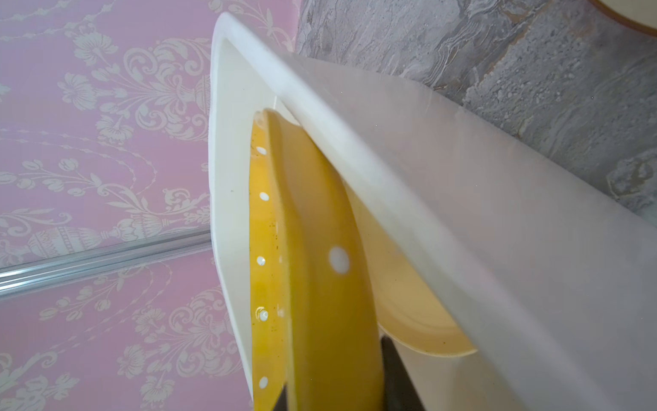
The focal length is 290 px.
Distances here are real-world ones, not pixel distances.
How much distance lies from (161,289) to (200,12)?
19.23 inches

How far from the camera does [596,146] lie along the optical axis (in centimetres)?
16.4

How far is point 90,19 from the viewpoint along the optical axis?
0.380 metres

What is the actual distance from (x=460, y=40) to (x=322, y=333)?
251 mm

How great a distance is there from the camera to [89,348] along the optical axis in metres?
0.522

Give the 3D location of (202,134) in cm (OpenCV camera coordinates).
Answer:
(-23.5, -12.7, 55.1)

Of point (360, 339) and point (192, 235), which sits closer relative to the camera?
point (360, 339)

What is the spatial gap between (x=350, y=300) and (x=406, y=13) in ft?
0.951

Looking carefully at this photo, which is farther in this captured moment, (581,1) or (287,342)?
(581,1)

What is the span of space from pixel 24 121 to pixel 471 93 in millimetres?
575

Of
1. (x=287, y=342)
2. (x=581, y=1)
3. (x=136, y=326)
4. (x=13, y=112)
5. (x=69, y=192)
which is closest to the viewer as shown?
(x=287, y=342)

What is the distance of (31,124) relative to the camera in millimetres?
430

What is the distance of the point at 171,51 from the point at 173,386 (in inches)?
19.76

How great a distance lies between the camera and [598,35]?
0.503ft

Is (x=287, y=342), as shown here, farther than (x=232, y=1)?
No

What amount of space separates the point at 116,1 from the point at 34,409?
0.547 m

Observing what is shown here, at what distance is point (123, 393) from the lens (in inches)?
19.31

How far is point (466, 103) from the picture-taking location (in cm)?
23.2

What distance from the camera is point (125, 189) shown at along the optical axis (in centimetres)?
55.8

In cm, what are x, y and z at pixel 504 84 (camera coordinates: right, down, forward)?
(13.2, -8.5, 20.3)

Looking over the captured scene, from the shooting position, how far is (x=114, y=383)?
1.632ft

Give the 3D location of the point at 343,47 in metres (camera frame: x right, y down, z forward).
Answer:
(0.020, -0.195, 0.367)

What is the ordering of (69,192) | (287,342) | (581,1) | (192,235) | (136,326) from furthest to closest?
(192,235), (136,326), (69,192), (581,1), (287,342)
